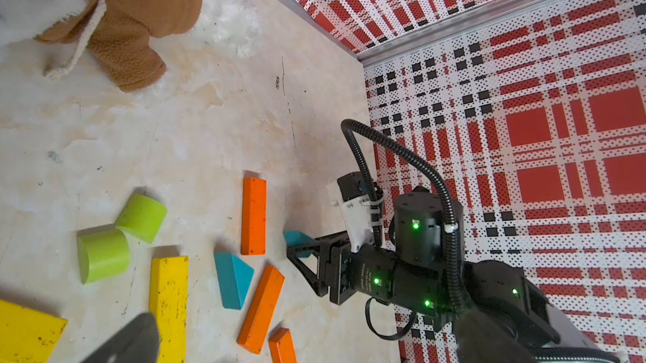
Self-check: in my camera frame, up or down to aim at the orange block located at (254,330)?
Down.
How far apart sideways are the gripper tips and the orange block located at (254,330), and in what direction? Roughly is fine.
59 mm left.
In gripper-forward terms, how far away is the orange block located at (254,330) from the tips? Roughly is fine.
167 mm.
